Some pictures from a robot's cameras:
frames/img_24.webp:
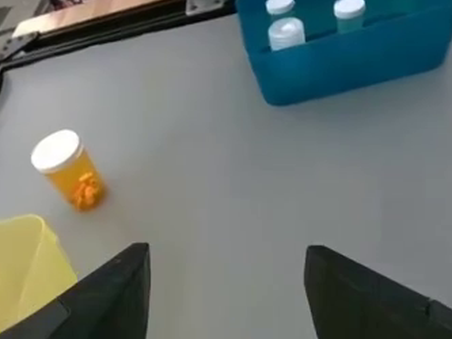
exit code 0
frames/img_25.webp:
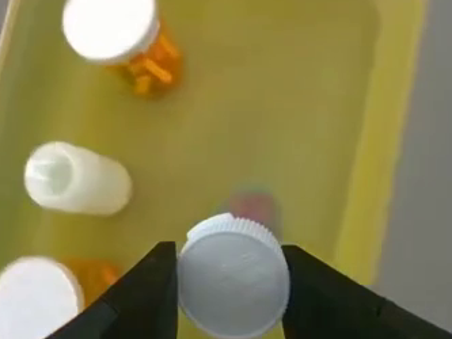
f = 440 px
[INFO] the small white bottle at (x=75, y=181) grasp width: 3.6 cm.
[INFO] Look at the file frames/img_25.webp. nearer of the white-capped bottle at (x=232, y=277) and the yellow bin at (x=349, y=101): The white-capped bottle.
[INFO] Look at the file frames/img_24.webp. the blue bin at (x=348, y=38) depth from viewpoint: 38.1 cm.
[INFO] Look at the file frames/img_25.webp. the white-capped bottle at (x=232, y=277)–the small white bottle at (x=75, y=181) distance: 13.8 cm.
